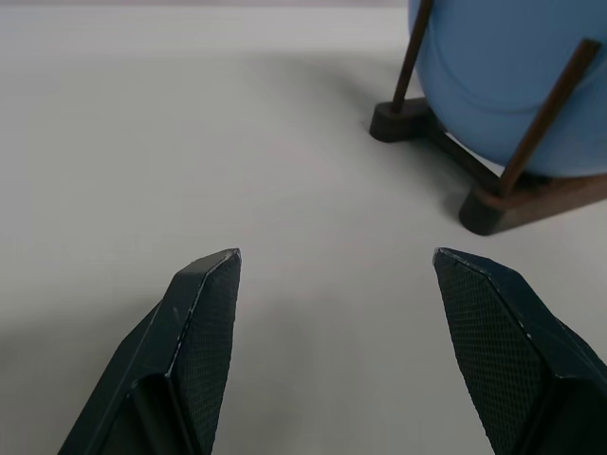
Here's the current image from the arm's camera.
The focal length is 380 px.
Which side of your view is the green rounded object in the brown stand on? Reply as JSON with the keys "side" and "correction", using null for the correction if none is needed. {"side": "right", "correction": "The rounded object in the stand is blue, not green."}
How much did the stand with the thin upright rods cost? Can't tell from the photo
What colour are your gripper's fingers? Black
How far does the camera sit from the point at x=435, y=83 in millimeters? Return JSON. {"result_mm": 223}
